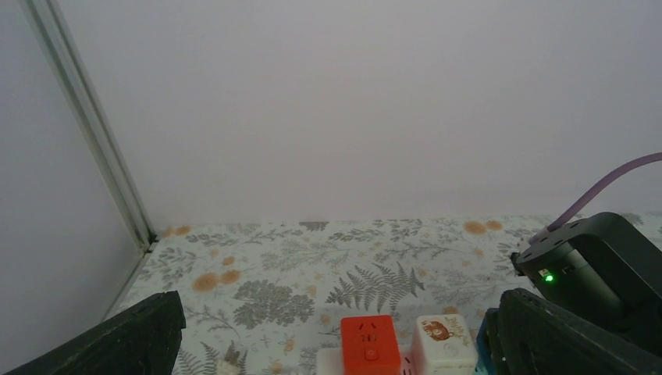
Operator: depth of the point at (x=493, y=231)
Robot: 25.0 in
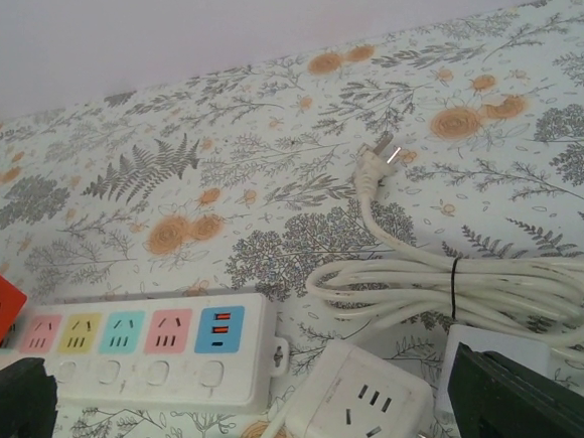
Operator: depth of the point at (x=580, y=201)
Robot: 12.3 in
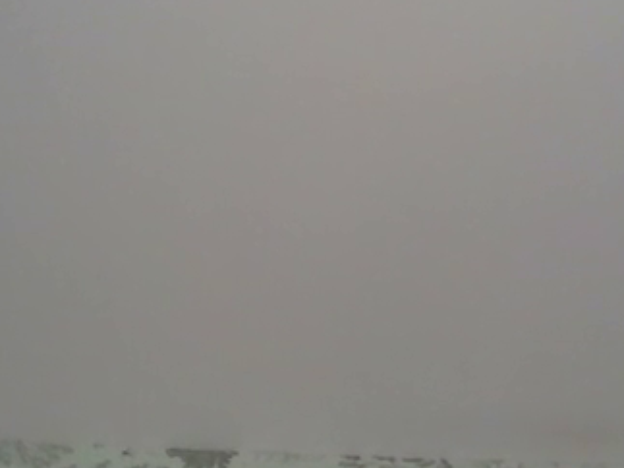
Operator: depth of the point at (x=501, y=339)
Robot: 26.7 in
